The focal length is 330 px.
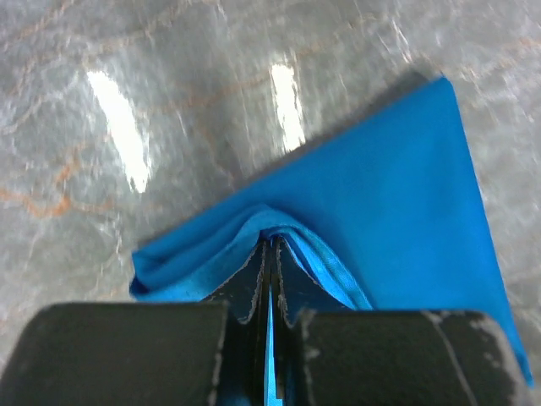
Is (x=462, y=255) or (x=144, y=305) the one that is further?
(x=462, y=255)

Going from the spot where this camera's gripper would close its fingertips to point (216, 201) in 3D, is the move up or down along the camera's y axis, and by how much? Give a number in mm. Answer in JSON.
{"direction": "up", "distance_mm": 20}

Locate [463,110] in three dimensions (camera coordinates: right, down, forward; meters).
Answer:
(0.086, -0.043, 0.150)

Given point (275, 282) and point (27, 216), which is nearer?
point (275, 282)

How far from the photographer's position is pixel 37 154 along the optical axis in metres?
0.123

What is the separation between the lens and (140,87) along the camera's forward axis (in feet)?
0.391

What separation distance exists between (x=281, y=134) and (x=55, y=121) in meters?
0.085

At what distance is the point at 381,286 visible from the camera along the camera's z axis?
18.8cm

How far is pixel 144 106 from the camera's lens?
123 mm

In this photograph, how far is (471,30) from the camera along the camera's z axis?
5.23 inches

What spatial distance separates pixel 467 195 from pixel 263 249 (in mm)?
112

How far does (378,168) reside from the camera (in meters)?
0.153

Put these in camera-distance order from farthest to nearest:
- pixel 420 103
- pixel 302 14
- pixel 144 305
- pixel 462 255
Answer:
1. pixel 462 255
2. pixel 420 103
3. pixel 302 14
4. pixel 144 305

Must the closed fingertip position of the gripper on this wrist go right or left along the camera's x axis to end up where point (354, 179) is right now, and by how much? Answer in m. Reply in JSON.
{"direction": "right", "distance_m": 0.038}

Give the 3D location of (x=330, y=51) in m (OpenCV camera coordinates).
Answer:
(0.021, -0.059, 0.126)

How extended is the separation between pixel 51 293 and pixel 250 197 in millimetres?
103

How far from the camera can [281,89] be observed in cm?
12.9

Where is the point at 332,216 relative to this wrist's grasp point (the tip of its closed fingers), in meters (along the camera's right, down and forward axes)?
(0.029, -0.013, 0.011)

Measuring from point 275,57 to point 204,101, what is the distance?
31 mm

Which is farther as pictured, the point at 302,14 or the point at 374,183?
the point at 374,183

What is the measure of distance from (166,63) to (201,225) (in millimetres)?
67

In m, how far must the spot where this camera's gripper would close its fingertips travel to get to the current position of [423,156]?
0.081

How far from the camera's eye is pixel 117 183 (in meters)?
0.134

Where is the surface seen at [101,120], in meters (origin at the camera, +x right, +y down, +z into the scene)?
(-0.065, -0.031, 0.122)

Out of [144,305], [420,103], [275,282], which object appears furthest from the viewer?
[420,103]

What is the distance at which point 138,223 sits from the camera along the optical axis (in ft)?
0.473

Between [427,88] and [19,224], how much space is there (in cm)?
17.9
